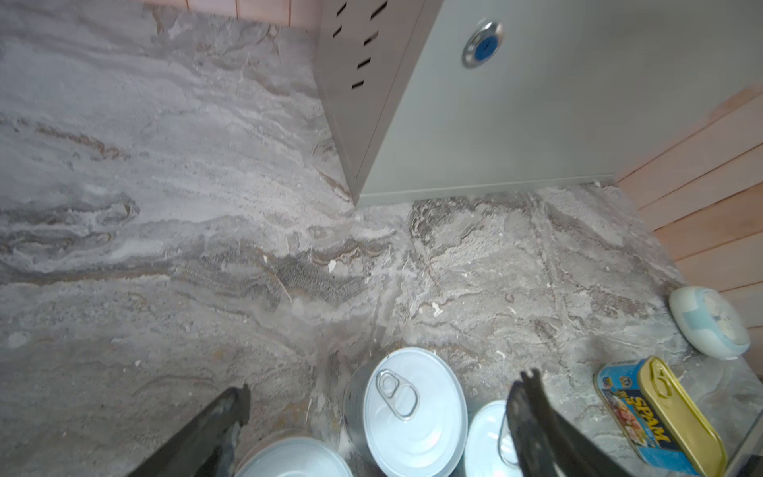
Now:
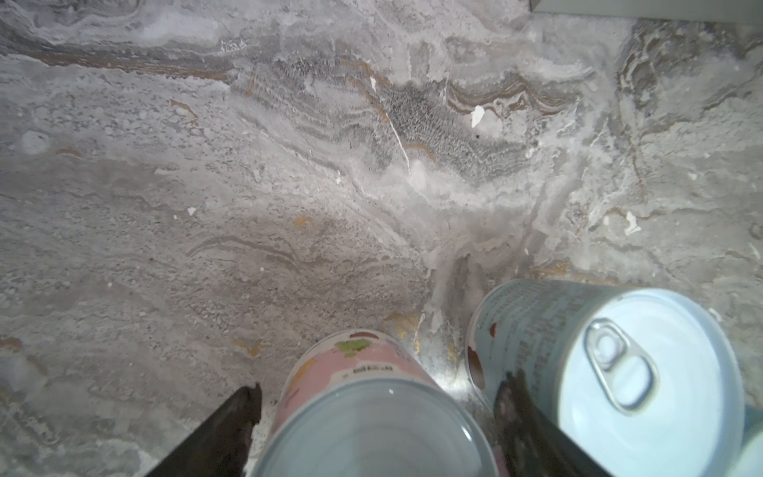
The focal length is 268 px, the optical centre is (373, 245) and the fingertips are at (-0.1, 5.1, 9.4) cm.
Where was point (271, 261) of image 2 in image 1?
[197, 386]
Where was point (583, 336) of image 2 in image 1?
[375, 382]
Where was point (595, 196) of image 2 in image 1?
[411, 297]
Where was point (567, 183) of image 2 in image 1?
[393, 293]
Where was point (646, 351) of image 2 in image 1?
[410, 382]
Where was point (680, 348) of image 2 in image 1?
[430, 375]
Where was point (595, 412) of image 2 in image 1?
[390, 423]
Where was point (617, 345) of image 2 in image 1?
[394, 382]
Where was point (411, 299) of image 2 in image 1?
[301, 391]
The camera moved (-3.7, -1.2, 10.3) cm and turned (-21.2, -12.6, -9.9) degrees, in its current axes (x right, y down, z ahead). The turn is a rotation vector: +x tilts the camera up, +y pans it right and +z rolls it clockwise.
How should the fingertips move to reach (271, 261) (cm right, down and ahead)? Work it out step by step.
Match in image 1: (197, 386)
Lens distortion: small, but non-square pixels can throw off triangulation
Estimated depth ≈ 13.3 cm
Right of the camera = (x - centre x) * depth / focal length = (271 - 373) * 13.3 / 268 = -5.1 cm
Down from the camera = (y - centre y) * depth / focal length = (261 - 245) * 13.3 / 268 = 0.8 cm
From the fingertips = (right, down, depth) - fingertips = (-5.1, 0.8, 13.3) - (-0.1, 5.1, 9.4) = (-5.0, -4.3, 3.9) cm
Would the fingertips close on that exact spot? no
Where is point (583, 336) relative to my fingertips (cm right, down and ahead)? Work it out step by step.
Match in image 1: (375, 382)
Lens distortion: small
Without the rotation = (375, 382) rotated by (21.2, 12.6, 9.9) degrees = (418, 277)
Parallax in x = 418 - 583 = -165 px
Pixels from centre = 418 - 373 = 45 px
Depth = (focal length * move right - pixels from centre * move ahead) / parallax = (268 * (-3.7) - 45 * 10.3) / (-165) = (-991.6 - 463.5) / (-165) = -1455.1 / (-165) = 8.8 cm
Right of the camera ≈ 7.0 cm
Down from the camera ≈ 2.8 cm
From the fingertips = (right, down, depth) - fingertips = (7.0, 2.8, 8.8) - (-0.1, 5.1, 9.4) = (7.1, -2.3, -0.6) cm
Would the fingertips close on that exact spot? no
